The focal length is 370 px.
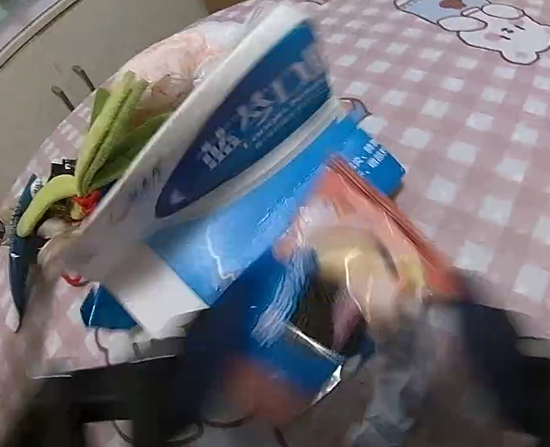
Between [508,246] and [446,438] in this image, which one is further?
[508,246]

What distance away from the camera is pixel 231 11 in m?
0.34

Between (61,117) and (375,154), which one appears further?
(61,117)

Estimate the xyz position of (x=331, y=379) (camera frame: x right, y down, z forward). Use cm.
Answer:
(1.6, 4.9, 10.8)

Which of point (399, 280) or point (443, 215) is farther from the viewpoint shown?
point (443, 215)

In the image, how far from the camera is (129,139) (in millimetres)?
167

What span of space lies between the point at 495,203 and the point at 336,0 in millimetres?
245

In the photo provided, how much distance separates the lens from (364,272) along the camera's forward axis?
10.9 centimetres

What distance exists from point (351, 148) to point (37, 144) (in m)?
0.77

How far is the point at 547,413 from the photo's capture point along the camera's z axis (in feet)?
0.17

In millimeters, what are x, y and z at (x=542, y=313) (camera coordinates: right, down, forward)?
(90, 35, 102)

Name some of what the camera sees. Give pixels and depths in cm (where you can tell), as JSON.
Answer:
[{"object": "orange snack wrapper", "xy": [380, 227], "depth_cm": 11.4}, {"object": "blue-white packet", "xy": [254, 131]}]

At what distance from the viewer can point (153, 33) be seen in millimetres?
858

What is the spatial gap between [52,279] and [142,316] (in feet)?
0.38

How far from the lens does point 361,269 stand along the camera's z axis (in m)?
0.11

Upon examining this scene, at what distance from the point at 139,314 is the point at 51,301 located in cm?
10.7

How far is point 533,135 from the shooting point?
0.14 m

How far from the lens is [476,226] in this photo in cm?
13.0
